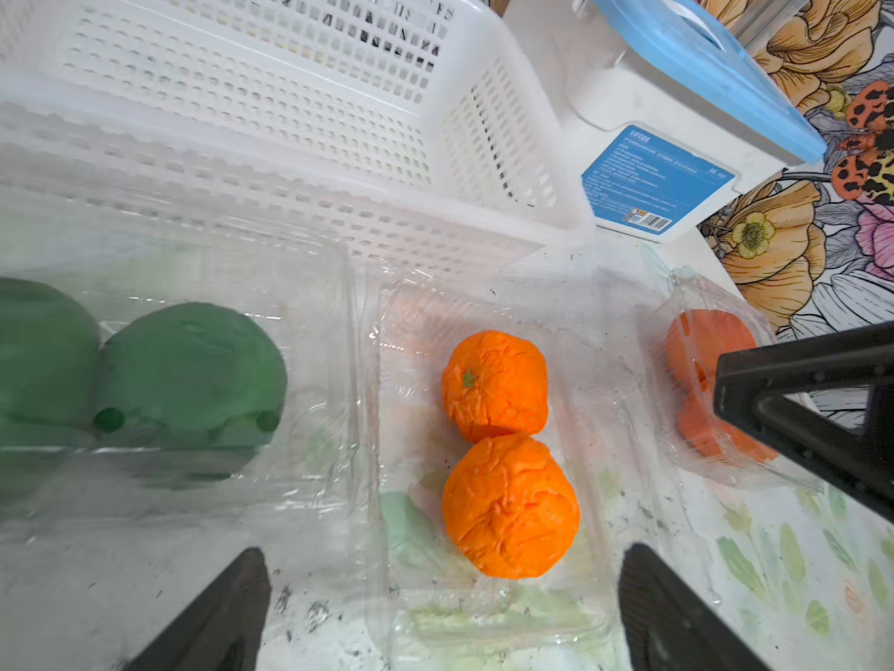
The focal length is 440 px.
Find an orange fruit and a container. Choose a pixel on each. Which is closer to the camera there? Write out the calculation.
Orange fruit: pixel (510, 499), depth ~ 20.8 cm
Container: pixel (680, 126), depth ~ 39.3 cm
Comparison: 20.8 < 39.3
Answer: orange fruit
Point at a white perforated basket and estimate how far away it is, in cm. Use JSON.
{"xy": [357, 82], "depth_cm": 39.2}
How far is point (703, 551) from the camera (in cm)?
32.9
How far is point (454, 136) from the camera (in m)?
0.40
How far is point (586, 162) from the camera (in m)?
0.41
